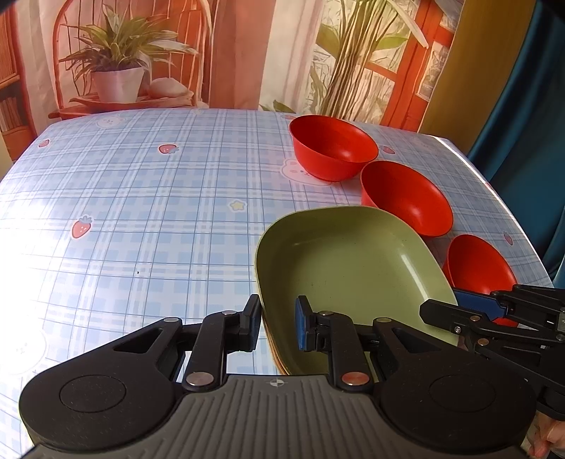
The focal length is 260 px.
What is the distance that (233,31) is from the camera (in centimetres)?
38.0

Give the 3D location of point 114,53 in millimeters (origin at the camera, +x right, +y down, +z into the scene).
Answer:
(-333, -369, 362)

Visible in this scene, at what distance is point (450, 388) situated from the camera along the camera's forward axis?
4.7 cm

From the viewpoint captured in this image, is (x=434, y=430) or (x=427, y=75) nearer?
(x=434, y=430)

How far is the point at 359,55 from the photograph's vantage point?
1.369 ft

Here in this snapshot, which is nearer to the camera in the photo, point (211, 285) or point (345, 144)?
point (211, 285)

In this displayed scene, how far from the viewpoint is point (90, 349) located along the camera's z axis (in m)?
0.15

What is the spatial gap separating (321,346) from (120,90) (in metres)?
0.60

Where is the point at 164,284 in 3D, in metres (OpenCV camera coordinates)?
(-0.090, 0.039, 0.196)

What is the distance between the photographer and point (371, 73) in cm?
44.7

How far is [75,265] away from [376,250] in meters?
0.26

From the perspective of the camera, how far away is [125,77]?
0.41 metres

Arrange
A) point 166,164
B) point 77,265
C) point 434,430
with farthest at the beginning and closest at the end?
point 166,164
point 77,265
point 434,430

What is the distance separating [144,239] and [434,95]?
0.62 m

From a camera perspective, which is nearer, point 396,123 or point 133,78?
point 133,78

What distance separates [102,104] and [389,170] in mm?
602

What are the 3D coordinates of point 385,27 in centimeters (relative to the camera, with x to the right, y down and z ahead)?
(20.4, -39.9, 35.9)

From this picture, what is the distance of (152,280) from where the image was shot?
196 mm

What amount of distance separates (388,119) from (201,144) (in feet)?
1.38

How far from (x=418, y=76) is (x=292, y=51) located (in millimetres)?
273

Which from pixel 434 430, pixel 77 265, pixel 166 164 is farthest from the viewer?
pixel 166 164

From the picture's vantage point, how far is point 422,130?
530 millimetres

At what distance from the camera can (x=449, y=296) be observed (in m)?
0.16
